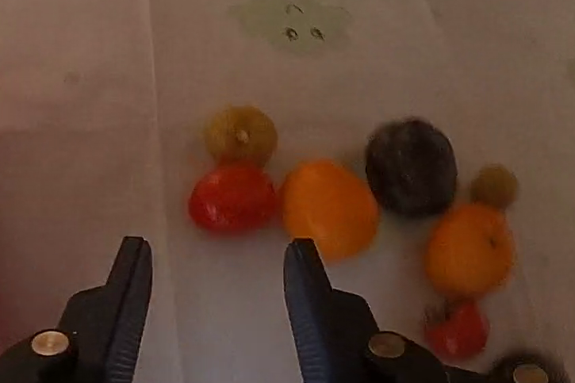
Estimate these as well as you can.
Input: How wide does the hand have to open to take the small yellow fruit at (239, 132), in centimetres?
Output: 2.8 centimetres
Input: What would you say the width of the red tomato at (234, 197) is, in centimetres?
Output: 3.1 centimetres
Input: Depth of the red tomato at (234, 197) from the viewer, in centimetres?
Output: 16.9 centimetres
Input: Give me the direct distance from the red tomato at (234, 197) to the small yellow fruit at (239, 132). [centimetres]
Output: 2.7 centimetres
